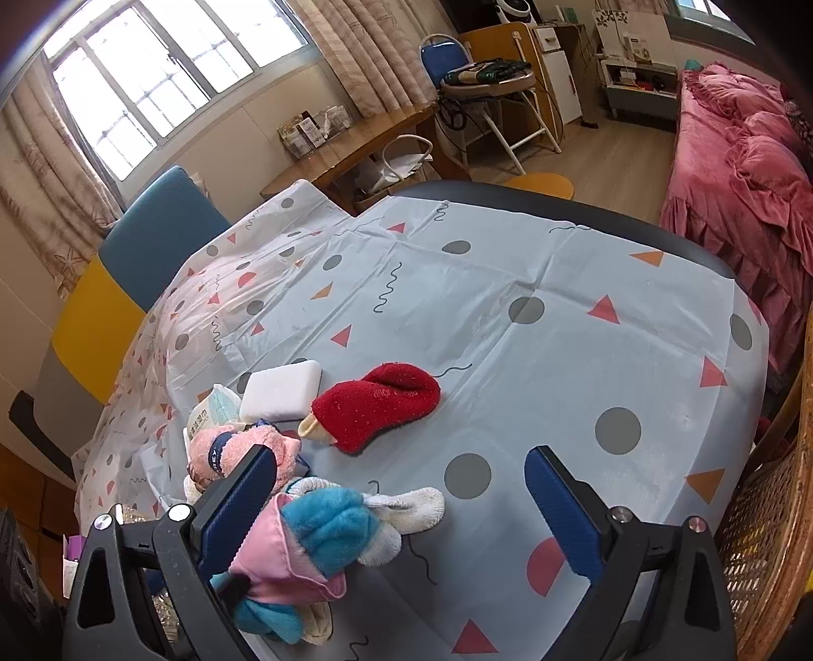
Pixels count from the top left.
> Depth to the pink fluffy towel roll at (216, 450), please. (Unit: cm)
22.1
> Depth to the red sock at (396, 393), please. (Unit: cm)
22.5
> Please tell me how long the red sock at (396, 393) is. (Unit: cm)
8.5
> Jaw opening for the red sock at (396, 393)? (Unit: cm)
4.2
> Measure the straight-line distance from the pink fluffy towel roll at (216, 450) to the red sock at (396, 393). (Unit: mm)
161
